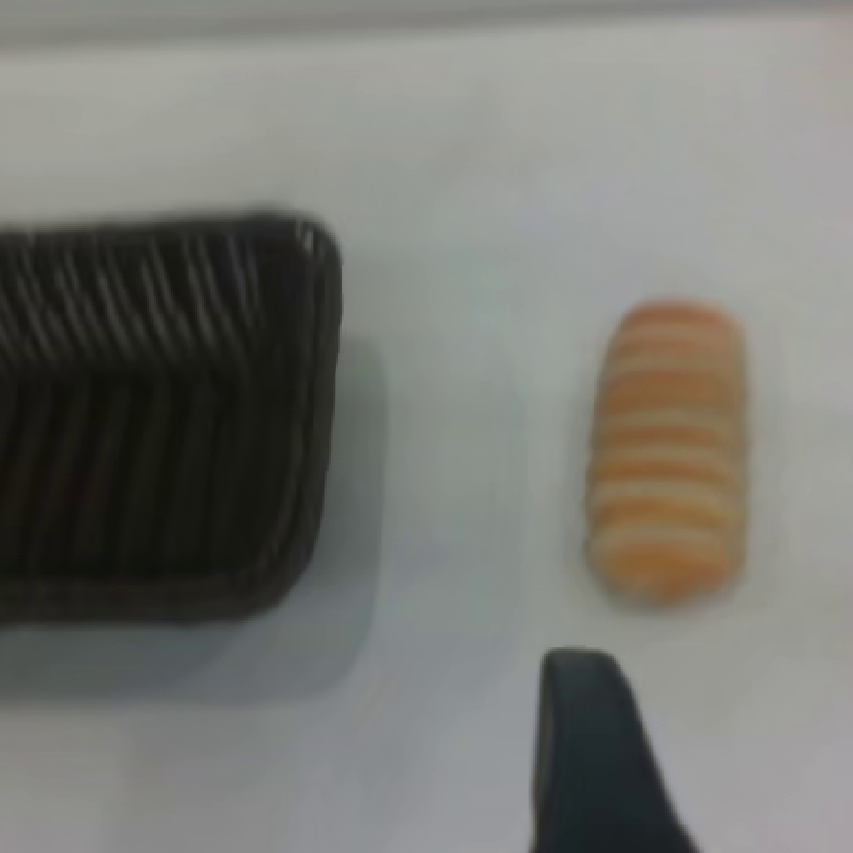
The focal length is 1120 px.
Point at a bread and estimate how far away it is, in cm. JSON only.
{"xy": [668, 473], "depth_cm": 44.5}
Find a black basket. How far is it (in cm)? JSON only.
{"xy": [26, 427], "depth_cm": 55.4}
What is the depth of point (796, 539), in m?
0.466
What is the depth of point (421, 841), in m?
0.426
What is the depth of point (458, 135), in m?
0.636
